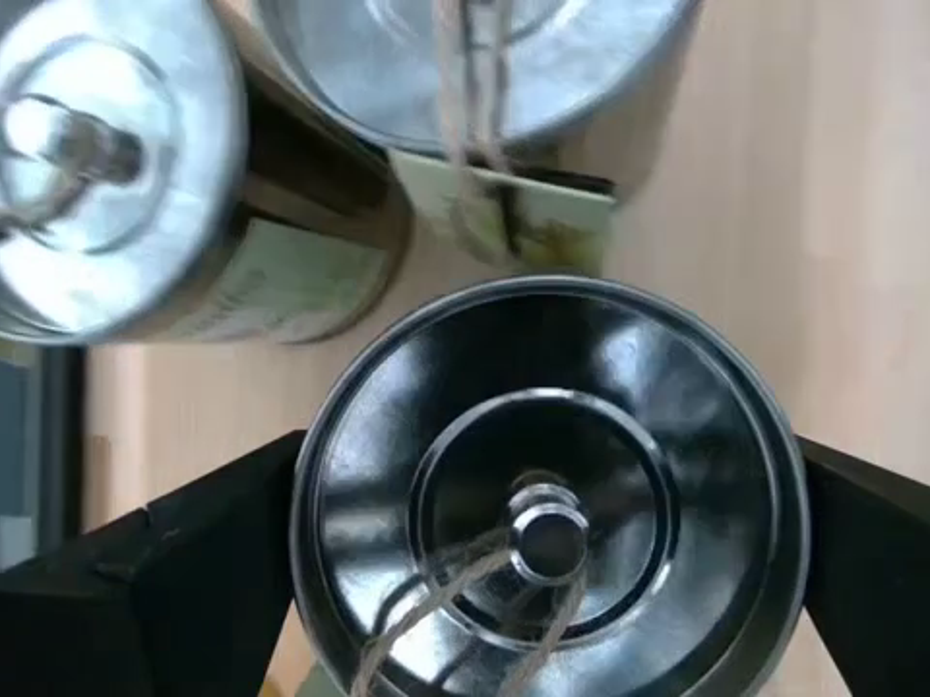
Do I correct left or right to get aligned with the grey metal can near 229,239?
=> left
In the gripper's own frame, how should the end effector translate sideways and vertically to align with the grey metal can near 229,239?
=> 0.059 metres left / 0.035 metres up
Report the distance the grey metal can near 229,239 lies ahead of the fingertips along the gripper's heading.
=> 0.023 metres
